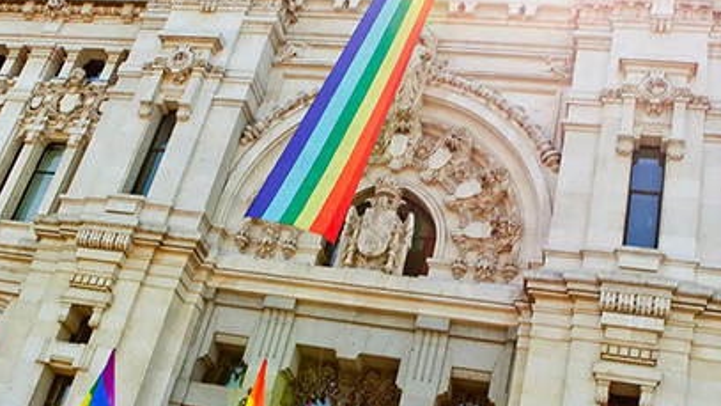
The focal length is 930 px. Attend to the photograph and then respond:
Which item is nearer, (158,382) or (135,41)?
(158,382)

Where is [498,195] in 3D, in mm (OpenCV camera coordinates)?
(2922, -146, 19936)

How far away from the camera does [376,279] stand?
62.0 feet

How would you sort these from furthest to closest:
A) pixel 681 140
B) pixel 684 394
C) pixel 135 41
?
pixel 135 41
pixel 681 140
pixel 684 394

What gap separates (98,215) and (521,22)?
1061 cm

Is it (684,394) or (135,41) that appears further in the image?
(135,41)

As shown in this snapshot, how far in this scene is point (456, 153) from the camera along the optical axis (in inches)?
816

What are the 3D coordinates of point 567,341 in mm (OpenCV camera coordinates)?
(3664, 2451, 16634)

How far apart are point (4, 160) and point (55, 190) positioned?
86.5 inches

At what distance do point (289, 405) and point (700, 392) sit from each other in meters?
7.63

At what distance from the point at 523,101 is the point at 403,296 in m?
5.50

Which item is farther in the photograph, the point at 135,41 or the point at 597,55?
the point at 135,41

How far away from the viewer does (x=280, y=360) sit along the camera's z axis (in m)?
18.6

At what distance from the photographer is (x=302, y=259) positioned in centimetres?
1977

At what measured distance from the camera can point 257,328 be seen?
19109 mm

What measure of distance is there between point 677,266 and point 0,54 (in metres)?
20.2

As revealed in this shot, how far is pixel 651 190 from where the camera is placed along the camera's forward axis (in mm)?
18656

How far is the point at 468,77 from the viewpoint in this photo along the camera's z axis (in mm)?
21405

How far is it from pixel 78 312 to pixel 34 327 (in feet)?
3.07

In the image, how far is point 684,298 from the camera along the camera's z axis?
16.3 m

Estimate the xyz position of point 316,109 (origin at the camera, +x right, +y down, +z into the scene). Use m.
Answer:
(-0.64, -1.34, 13.39)

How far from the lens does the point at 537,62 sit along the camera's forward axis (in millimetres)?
21412

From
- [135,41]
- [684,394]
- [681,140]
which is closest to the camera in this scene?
[684,394]
